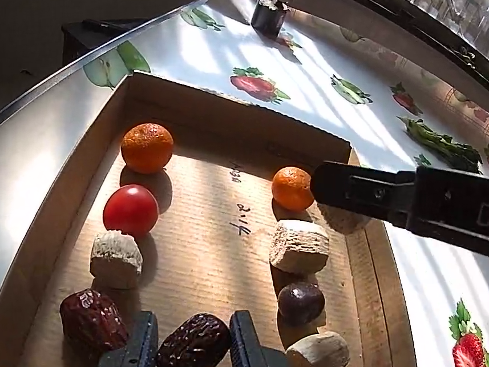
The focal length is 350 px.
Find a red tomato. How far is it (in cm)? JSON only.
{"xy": [130, 209], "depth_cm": 18.6}
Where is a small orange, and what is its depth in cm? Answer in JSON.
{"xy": [292, 188], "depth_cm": 23.8}
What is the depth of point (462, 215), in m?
0.06
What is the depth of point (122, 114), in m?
0.26
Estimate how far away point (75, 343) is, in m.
0.14
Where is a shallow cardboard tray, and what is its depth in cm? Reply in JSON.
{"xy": [104, 114], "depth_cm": 22.6}
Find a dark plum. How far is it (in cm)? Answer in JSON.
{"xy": [300, 302], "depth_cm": 18.2}
